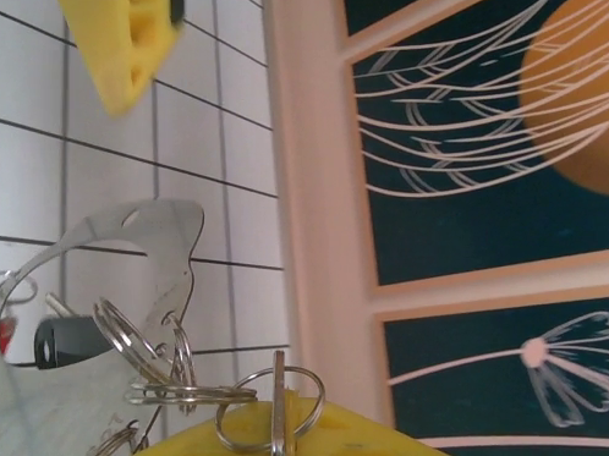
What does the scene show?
A silvery metal piece with several linked metal rings lies over a white surface with a dark grid of lines. Yellow gripper parts show at the top and bottom edges. On the right, a pale frame borders dark teal panels decorated with pale lines and an orange round shape.

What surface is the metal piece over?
A white, tile-like surface

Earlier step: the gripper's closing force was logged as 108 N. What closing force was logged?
The logged closing force was 108 N.

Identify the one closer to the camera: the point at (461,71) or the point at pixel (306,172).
Going with the point at (461,71).

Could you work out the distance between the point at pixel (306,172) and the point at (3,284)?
roughly 43.5 cm

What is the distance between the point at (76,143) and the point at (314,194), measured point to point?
Approximately 33.4 cm.

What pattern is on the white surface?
A grid of dark lines

